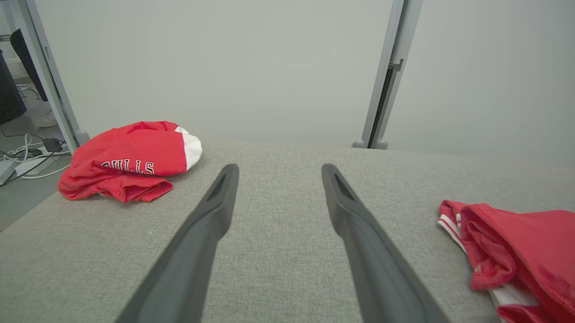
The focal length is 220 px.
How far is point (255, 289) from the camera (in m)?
0.182
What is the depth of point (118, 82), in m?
0.677
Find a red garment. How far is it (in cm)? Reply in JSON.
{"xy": [144, 150], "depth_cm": 30.5}
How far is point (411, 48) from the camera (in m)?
0.626
